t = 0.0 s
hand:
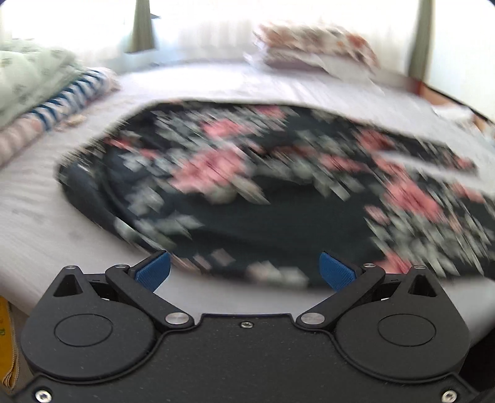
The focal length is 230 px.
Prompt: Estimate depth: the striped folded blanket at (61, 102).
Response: about 528 mm

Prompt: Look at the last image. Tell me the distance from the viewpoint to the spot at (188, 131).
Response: about 398 mm

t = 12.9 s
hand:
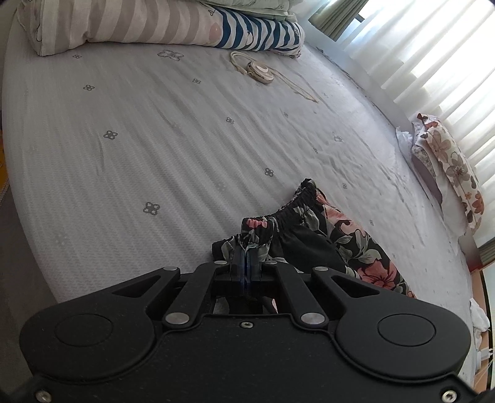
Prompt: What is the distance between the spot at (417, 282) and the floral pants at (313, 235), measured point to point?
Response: about 402 mm

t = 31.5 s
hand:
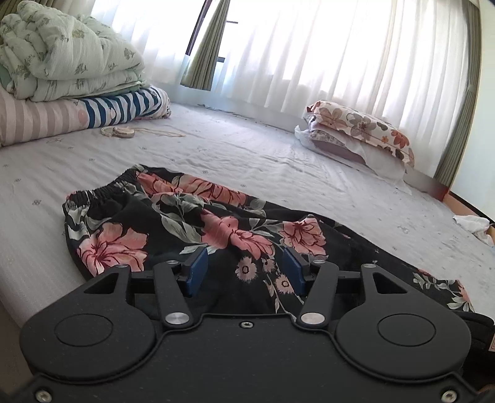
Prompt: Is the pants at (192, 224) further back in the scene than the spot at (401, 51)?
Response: no

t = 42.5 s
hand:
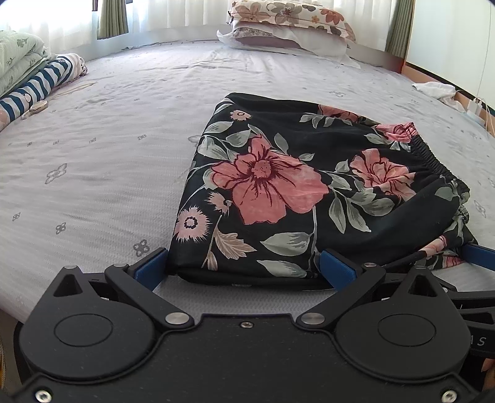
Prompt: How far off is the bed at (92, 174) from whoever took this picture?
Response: about 214 mm

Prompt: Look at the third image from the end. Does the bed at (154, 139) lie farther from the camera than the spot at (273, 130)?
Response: no

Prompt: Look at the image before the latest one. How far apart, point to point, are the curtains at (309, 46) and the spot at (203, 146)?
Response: about 1401 mm

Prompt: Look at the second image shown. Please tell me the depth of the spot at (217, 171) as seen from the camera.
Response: about 238 mm

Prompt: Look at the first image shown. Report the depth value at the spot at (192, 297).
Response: about 170 mm

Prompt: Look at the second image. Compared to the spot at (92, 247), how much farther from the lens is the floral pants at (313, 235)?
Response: about 80 mm

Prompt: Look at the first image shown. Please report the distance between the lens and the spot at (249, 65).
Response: about 1352 mm

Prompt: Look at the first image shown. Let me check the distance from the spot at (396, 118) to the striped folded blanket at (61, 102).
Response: about 1145 mm

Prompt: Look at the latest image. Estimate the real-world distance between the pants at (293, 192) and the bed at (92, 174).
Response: about 211 mm

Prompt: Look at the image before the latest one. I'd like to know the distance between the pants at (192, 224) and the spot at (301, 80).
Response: about 1655 mm

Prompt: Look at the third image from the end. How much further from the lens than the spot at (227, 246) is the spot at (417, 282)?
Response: about 214 mm

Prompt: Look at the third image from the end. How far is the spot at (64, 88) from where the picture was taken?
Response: about 177 mm

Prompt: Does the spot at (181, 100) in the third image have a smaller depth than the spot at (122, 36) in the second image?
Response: no

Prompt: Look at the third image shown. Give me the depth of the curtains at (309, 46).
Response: about 1462 mm

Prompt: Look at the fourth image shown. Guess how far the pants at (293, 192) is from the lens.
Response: about 187 mm

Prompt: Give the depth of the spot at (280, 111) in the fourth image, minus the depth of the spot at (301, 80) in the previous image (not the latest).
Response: -1279 mm

